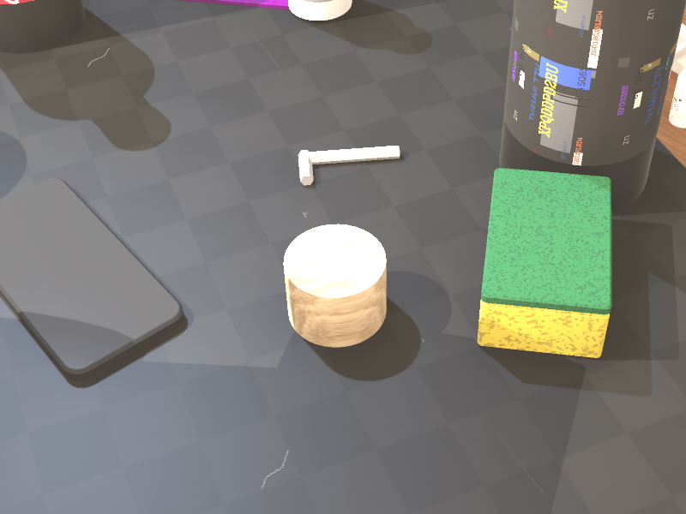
**Question:** Distance from the cylinder located at column 335, row 284 to the phone located at column 78, row 282? In mm, please. No need to be exact. Number only.
**Answer:** 149

**Question:** What's the length of the vector from the hex key located at column 341, row 157 to the sponge located at column 547, row 263? In mm, please. No need to be exact. Number only.
**Answer:** 168

**Question:** Taking 1000 mm as the threshold, is the sponge located at column 547, row 263 beyond it from the camera? Answer yes or no.
**Answer:** No.

**Question:** From this vantage point, how far off is the phone located at column 78, row 282? In mm, please. No need to be exact. Number only.
**Answer:** 610

**Question:** What is the depth value of the point at column 356, row 450? In mm, please. No need to be exact. Number only.
**Answer:** 538

**Question:** From the camera, how far is the hex key located at column 341, row 157? In mm, please. No need to be exact. Number only.
**Answer:** 681

